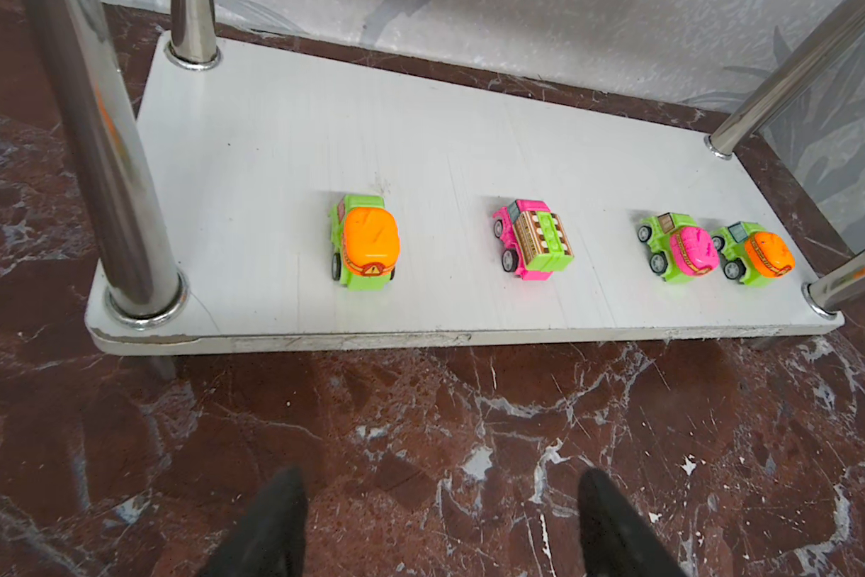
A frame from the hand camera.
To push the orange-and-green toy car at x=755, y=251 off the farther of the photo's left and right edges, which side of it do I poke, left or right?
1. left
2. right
2
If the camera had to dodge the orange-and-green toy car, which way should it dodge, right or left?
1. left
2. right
1
